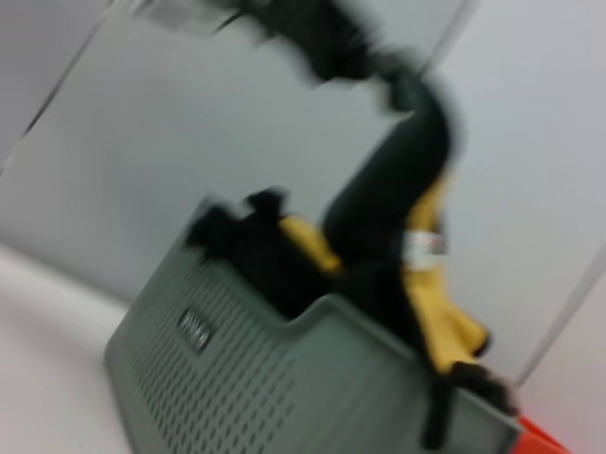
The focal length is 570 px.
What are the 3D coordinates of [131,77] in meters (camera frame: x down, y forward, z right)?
(-0.180, 0.684, -0.211)

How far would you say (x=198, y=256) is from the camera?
50.1 cm

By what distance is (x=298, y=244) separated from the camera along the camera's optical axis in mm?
488

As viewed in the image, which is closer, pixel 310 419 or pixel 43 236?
pixel 310 419

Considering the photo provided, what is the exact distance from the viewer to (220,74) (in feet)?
2.380

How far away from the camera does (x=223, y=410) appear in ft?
1.276

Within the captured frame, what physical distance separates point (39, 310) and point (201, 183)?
0.262 meters

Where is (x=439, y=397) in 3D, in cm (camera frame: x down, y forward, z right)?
(9.5, 32.3, 7.3)

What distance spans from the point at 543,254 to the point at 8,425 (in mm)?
497

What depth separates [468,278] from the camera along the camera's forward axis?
2.096 feet

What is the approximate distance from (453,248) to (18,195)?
1.679 ft

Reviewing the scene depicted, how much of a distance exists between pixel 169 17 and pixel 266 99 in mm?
155

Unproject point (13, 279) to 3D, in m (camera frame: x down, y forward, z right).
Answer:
(0.054, 0.616, -0.315)

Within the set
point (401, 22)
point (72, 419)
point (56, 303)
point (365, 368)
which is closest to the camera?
point (365, 368)

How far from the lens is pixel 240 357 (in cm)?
40.0

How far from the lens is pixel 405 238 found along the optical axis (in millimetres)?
368

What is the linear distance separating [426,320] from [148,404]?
238 mm

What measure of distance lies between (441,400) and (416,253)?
91 millimetres

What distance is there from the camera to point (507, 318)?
583 millimetres

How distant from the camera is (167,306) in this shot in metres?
0.503

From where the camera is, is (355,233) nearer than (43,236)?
Yes

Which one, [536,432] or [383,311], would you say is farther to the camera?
[536,432]

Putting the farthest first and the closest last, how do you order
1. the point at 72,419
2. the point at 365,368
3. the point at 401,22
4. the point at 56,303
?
the point at 401,22 > the point at 56,303 > the point at 72,419 > the point at 365,368
